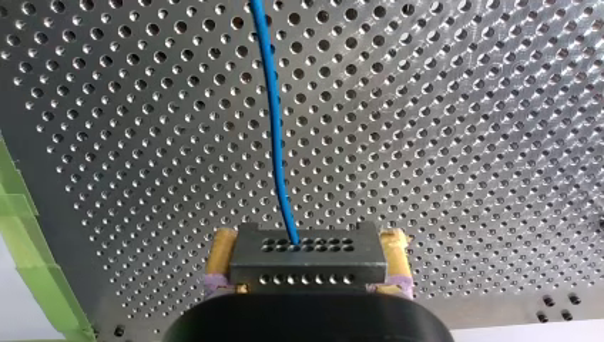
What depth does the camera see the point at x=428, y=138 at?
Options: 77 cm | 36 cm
36 cm

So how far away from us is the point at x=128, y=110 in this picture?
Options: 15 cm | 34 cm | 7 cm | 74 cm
34 cm

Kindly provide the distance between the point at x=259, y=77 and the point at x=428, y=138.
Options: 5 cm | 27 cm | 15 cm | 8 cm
15 cm

